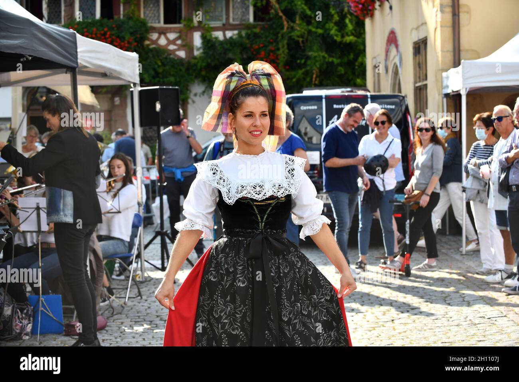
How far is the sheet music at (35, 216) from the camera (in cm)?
630.5
